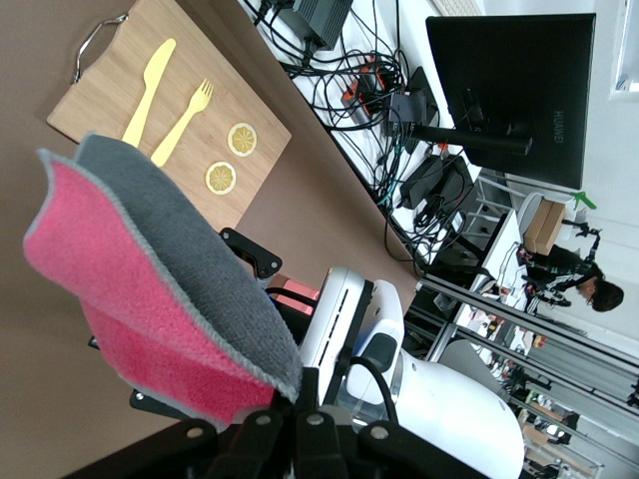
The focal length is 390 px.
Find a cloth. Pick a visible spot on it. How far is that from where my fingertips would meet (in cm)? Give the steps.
Where the fingertips would meet: pixel (298, 390), depth ≈ 16.4 cm
Cloth: pixel (181, 318), depth ≈ 14.7 cm
Ahead = object depth - fingertip depth = 14.7 - 16.4 = -1.7 cm
Right of the fingertips ≈ -4.4 cm
Down from the fingertips ≈ -3.4 cm
Straight-line distance = √(ahead² + right² + down²) = √((-1.7)² + (-4.4)² + (-3.4)²) = 5.8 cm
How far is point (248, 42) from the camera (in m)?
0.653
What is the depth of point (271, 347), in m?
0.152
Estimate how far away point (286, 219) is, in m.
0.846
